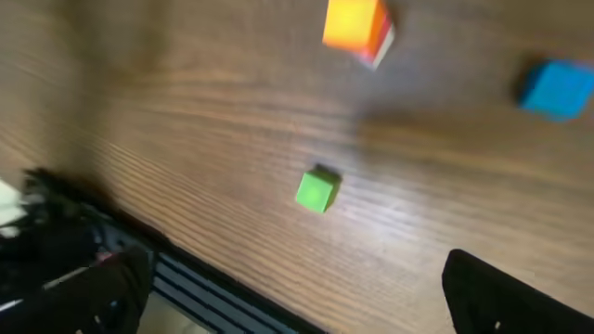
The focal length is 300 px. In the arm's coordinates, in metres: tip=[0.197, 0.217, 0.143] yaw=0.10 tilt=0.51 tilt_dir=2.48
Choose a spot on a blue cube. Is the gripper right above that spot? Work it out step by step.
Blue cube: pixel (557, 88)
Spot straight below the gripper: (373, 182)
Offset right in the picture ≈ 0.103 m
Offset up in the picture ≈ 0.069 m
Picture right, in the arm's axes = (cos(yaw), sin(yaw)) = (cos(0.10), sin(0.10)) = (0.995, 0.100)
Picture up, in the arm's axes = (-sin(yaw), cos(yaw)) = (-0.100, 0.995)
Move = offset right × picture right + offset up × picture up = 0.103 × (0.995, 0.100) + 0.069 × (-0.100, 0.995) = (0.096, 0.079) m
Target = tip + move = (0.197, 0.217) + (0.096, 0.079) = (0.293, 0.296) m
Distance to move = √(0.096² + 0.079²) = 0.124 m
Lined up (within 0.02 m)? 0.124 ≥ 0.02, so no
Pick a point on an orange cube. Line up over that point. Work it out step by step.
Orange cube: pixel (357, 27)
Spot straight below the gripper: (373, 182)
Offset right in the picture ≈ -0.001 m
Offset up in the picture ≈ 0.097 m
Picture right, in the arm's axes = (cos(yaw), sin(yaw)) = (cos(0.10), sin(0.10)) = (0.995, 0.100)
Picture up, in the arm's axes = (-sin(yaw), cos(yaw)) = (-0.100, 0.995)
Move = offset right × picture right + offset up × picture up = -0.001 × (0.995, 0.100) + 0.097 × (-0.100, 0.995) = (-0.011, 0.096) m
Target = tip + move = (0.197, 0.217) + (-0.011, 0.096) = (0.186, 0.313) m
Distance to move = √((-0.011)² + 0.096²) = 0.097 m
Lined up already (within 0.02 m)? 0.097 ≥ 0.02, so no
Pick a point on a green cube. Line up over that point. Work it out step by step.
Green cube: pixel (316, 189)
Spot straight below the gripper: (373, 182)
Offset right in the picture ≈ -0.041 m
Offset up in the picture ≈ -0.006 m
Picture right, in the arm's axes = (cos(yaw), sin(yaw)) = (cos(0.10), sin(0.10)) = (0.995, 0.100)
Picture up, in the arm's axes = (-sin(yaw), cos(yaw)) = (-0.100, 0.995)
Move = offset right × picture right + offset up × picture up = -0.041 × (0.995, 0.100) + (-0.006) × (-0.100, 0.995) = (-0.040, -0.010) m
Target = tip + move = (0.197, 0.217) + (-0.040, -0.010) = (0.157, 0.207) m
Distance to move = √((-0.040)² + (-0.010)²) = 0.041 m
Lined up already (within 0.02 m)? 0.041 ≥ 0.02, so no
